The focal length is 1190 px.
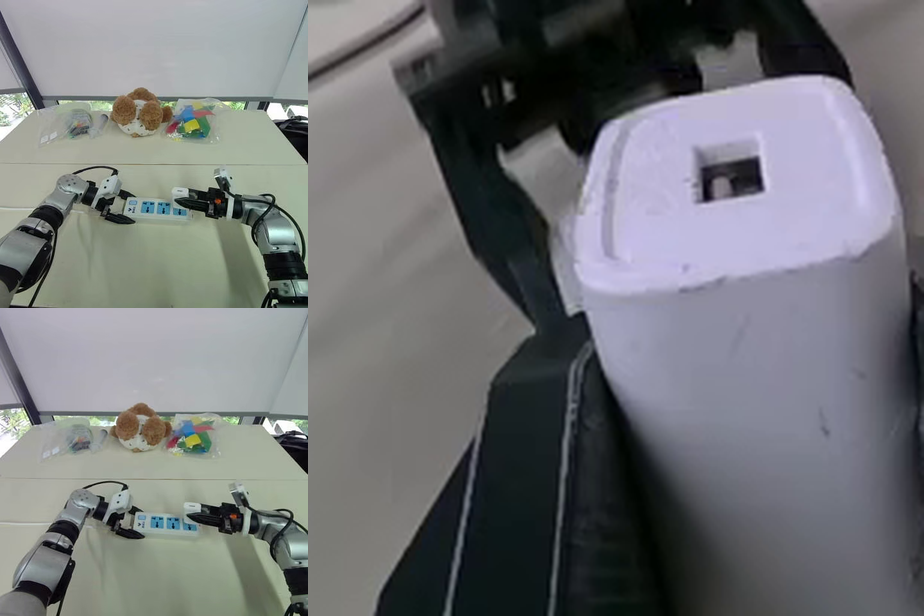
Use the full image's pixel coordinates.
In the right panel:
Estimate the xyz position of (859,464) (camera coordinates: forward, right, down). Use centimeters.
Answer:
(7.9, 1.6, 1.0)

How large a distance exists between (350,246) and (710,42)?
149 mm

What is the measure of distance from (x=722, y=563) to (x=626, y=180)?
28 millimetres

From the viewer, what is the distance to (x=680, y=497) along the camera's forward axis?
3.20 inches

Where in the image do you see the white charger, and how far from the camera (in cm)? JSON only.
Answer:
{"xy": [764, 443], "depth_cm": 7.8}

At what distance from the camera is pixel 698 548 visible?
8.3cm

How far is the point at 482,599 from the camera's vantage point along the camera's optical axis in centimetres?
6.6

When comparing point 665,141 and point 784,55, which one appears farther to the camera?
point 784,55

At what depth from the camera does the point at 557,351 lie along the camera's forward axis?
0.085m

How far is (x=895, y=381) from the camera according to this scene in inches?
3.08

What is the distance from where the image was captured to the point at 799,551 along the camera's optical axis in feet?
0.266

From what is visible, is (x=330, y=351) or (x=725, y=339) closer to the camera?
(x=725, y=339)

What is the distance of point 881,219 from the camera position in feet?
0.249

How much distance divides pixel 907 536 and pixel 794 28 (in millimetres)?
176

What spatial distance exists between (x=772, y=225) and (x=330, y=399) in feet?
0.807

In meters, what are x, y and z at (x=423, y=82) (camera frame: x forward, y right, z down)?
(0.245, -0.040, -0.047)

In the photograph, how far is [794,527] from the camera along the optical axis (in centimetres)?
8.0
